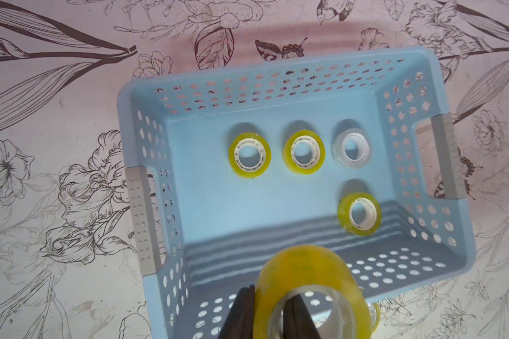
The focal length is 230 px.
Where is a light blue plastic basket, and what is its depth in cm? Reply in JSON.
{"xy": [230, 219], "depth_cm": 26.4}
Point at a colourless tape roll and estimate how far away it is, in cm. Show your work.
Pixel: (356, 136)
Edges: (343, 132), (361, 167)
Span in the image = √((361 - 343)² + (167 - 132)²) = 39 px
Physical span ≈ 4.5 cm
Depth = focal length · physical span / span in the image = 230 · 4.5 / 39 = 26.5 cm
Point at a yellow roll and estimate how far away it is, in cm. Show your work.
Pixel: (365, 229)
Edges: (337, 214), (381, 214)
Span in the image = 381 - 337 = 44 px
Physical span ≈ 5.2 cm
Depth = focal length · physical span / span in the image = 230 · 5.2 / 44 = 27.2 cm
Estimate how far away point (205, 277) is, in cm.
25.7
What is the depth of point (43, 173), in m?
0.241
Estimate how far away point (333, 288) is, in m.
0.084
